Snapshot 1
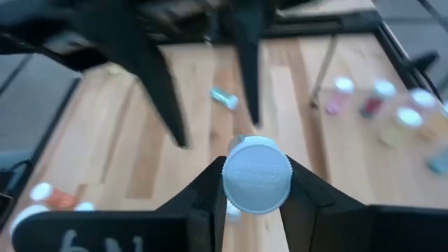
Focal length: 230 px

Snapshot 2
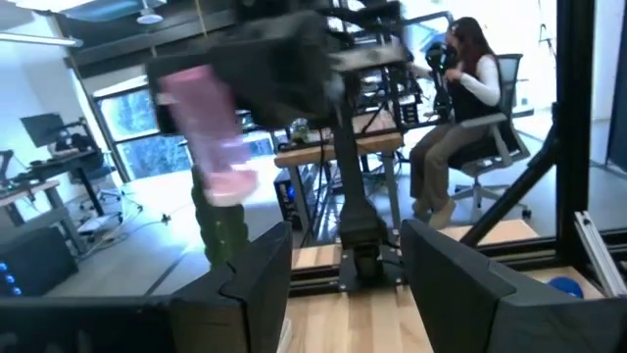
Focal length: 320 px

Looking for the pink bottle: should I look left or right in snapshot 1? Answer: right
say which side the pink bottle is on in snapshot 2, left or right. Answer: left
